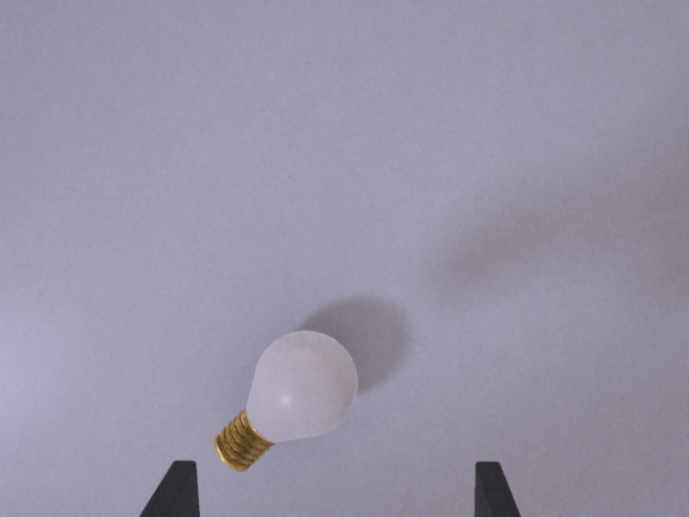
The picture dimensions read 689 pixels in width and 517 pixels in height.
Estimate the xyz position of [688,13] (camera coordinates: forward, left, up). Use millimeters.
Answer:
(214, -118, 84)

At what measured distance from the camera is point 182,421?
0.798 ft

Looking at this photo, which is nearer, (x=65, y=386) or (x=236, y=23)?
(x=236, y=23)

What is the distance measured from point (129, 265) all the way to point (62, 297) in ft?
0.10

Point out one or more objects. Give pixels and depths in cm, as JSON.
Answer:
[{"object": "bulb", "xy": [291, 397], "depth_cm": 20.2}]

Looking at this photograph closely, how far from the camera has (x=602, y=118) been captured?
0.22m

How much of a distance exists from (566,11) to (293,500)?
207 mm

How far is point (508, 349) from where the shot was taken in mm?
234

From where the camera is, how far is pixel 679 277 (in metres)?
0.23

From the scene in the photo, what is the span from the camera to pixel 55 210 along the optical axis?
0.23m

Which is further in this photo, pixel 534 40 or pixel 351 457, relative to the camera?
pixel 351 457

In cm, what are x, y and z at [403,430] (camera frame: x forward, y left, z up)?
(24.1, -2.3, -6.6)

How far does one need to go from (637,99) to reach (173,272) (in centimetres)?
17.8

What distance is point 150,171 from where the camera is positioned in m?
0.23

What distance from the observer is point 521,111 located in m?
0.22

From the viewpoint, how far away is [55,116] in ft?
0.74

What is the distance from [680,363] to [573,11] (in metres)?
0.13
